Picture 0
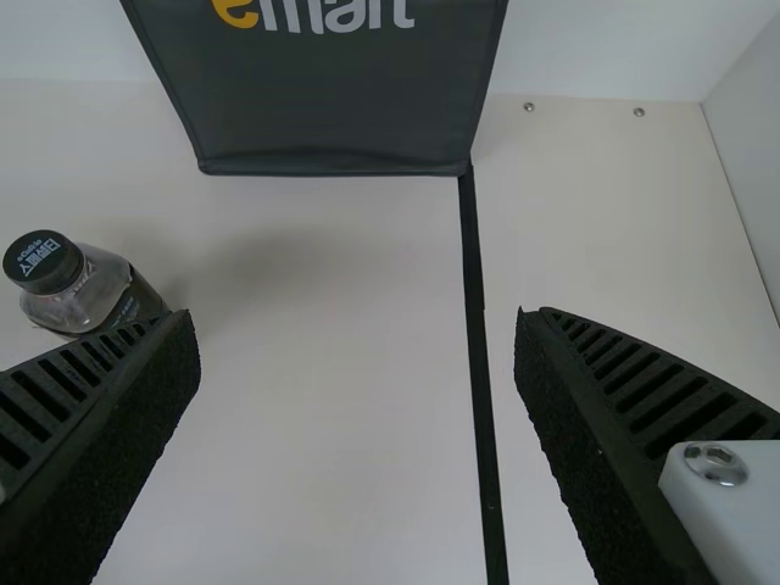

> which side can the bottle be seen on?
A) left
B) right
A
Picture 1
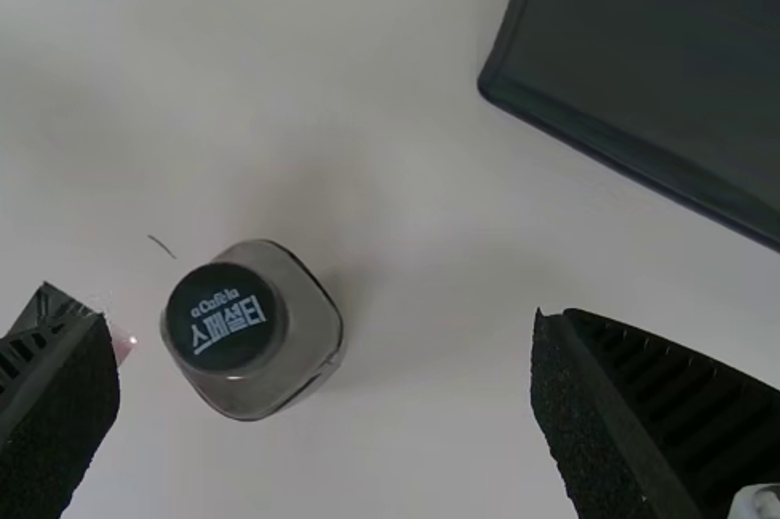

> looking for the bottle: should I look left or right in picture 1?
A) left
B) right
A
